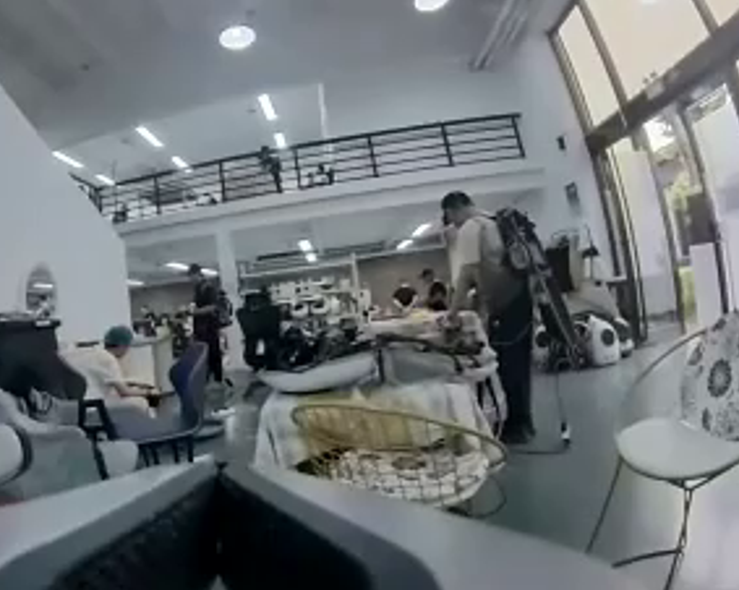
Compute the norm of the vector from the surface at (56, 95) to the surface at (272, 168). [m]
4.72 m
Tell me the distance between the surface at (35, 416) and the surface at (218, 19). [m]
6.77 m
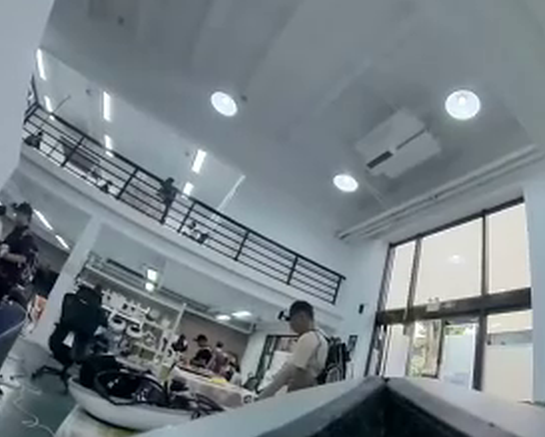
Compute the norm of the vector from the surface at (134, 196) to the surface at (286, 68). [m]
3.77 m
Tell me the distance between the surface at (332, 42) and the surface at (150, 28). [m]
3.97 m
